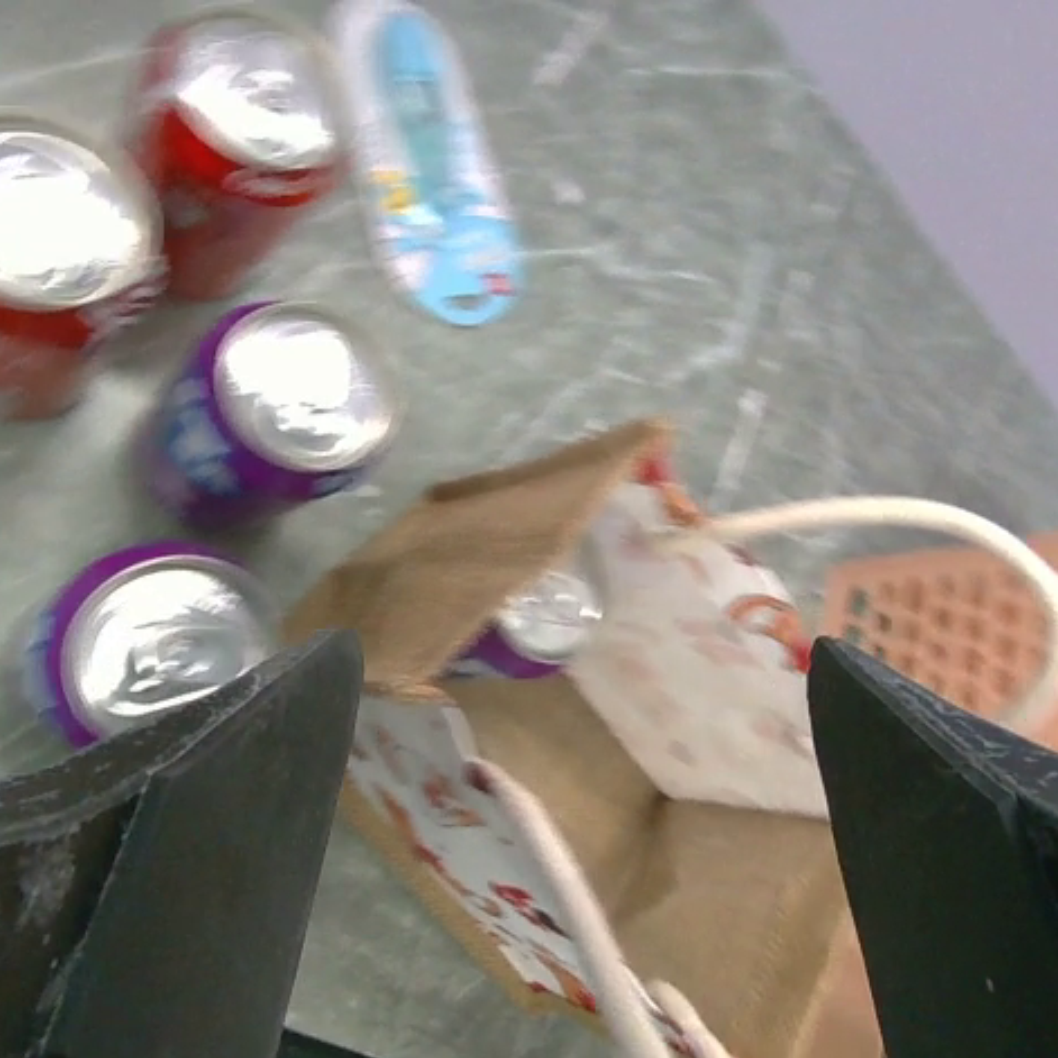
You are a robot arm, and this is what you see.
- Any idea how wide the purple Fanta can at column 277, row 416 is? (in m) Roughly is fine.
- Probably around 0.06 m.
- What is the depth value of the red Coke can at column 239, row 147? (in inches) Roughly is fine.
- I'd estimate 11 in.
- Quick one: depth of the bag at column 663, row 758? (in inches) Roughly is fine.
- Roughly 18 in.
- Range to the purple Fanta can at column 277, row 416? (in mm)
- Somewhere near 268 mm.
